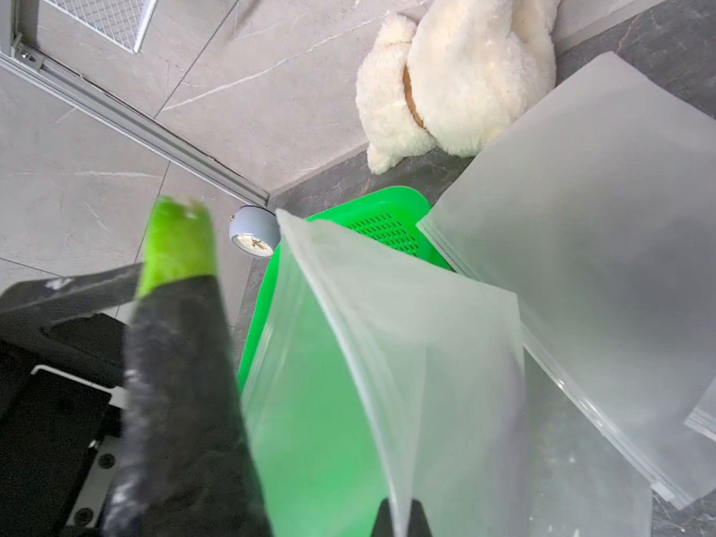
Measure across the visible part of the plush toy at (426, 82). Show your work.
Actual size: about 21.9 cm
Endpoints: (356, 96), (554, 58)
Size in pixels = sqrt((554 - 356)^2 + (96 - 58)^2) = 202 px
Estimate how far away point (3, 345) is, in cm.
11.0
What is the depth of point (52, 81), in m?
0.563
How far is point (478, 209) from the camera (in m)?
0.256
